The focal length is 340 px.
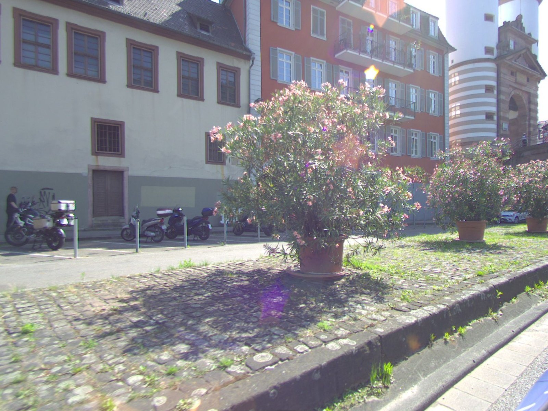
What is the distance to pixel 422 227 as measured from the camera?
23.5 meters

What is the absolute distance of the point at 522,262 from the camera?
5.93 metres

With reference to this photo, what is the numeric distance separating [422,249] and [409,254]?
120 centimetres

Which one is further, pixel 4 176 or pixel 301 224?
pixel 4 176

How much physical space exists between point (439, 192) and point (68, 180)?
14937mm

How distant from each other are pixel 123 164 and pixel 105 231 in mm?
3186

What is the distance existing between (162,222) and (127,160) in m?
5.61

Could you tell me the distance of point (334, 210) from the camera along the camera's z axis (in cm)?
409

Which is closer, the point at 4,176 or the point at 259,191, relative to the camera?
the point at 259,191

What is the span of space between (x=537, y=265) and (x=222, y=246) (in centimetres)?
928

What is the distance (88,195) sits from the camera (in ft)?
51.8

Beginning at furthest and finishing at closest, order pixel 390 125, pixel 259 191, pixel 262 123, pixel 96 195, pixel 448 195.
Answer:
pixel 96 195
pixel 448 195
pixel 259 191
pixel 262 123
pixel 390 125

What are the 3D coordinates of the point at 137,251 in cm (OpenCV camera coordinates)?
(-433, 140, 1100)

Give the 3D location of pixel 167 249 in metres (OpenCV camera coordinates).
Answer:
(-3.53, 1.42, 11.50)

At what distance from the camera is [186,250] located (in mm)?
11424

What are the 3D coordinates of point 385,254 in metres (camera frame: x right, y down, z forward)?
(2.35, 1.00, 7.09)

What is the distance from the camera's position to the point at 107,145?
16.4m

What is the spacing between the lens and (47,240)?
10665 mm

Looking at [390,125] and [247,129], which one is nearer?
[247,129]

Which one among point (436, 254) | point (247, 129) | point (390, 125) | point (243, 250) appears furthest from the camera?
point (243, 250)

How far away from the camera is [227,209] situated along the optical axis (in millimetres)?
4724

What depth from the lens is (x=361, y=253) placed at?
7.42m

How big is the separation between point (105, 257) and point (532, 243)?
11907 millimetres
